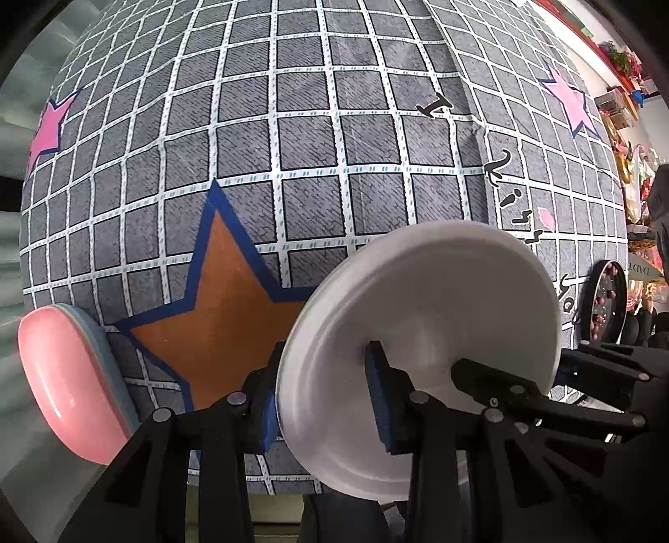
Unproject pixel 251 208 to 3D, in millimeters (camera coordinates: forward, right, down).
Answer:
(143, -47, -43)

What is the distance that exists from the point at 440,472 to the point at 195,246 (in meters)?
0.163

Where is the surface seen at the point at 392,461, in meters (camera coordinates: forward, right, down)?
(0.102, 0.031, 0.091)

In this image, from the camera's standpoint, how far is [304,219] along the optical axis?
0.145 m

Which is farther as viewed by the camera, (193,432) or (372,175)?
(372,175)

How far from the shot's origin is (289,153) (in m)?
0.141

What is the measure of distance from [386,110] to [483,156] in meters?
0.077

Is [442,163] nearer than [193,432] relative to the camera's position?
No

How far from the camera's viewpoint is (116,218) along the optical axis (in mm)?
136

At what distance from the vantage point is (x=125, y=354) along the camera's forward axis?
0.474 feet

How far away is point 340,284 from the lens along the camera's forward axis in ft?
0.295

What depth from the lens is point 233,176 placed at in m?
0.141

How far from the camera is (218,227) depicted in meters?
0.142

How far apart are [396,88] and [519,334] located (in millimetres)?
179

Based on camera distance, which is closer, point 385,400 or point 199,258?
point 385,400

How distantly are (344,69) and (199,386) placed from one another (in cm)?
24.4

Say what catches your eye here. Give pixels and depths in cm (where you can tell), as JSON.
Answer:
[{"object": "white plate", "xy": [422, 333]}, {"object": "pink plate", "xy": [67, 384]}, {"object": "grid-patterned tablecloth", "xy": [292, 145], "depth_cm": 14.1}, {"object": "orange star", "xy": [222, 317], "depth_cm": 14.7}]

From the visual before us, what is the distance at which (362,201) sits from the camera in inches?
5.73
